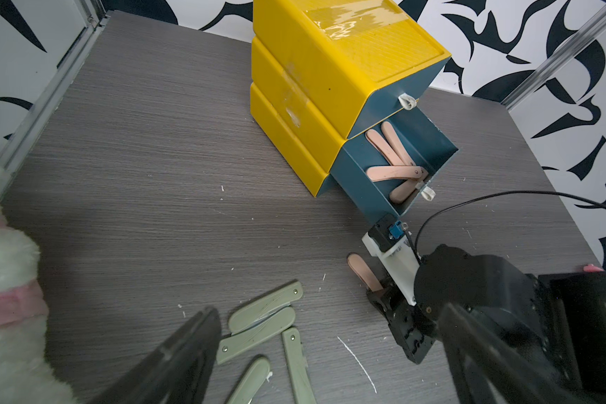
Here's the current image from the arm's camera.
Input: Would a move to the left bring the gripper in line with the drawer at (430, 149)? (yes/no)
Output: No.
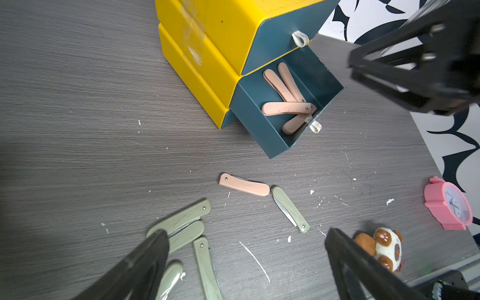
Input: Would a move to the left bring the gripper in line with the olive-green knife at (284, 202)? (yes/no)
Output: No.
